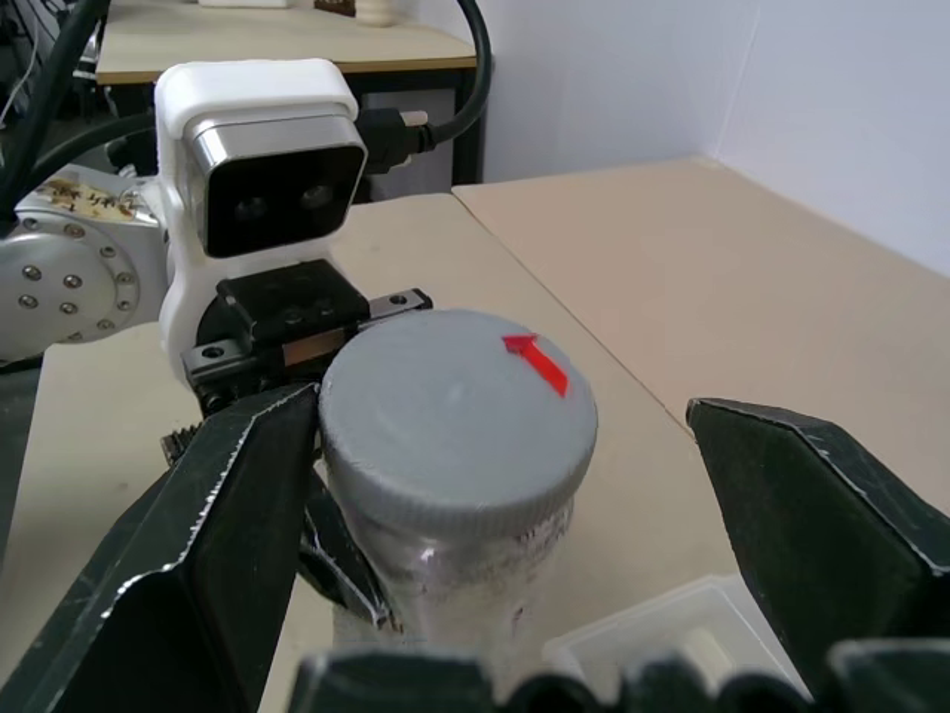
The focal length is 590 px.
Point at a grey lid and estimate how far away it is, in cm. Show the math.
Position in the image: (450, 441)
Opposite edges: (322, 424), (595, 424)
Apparent span = 595 - 322 = 273 px
Real span ≈ 4.5 cm
Depth = focal length × real span / apparent span = 590 × 4.5 / 273 = 9.7 cm
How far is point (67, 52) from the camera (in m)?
0.149
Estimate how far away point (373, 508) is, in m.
0.090
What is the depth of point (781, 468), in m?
0.076
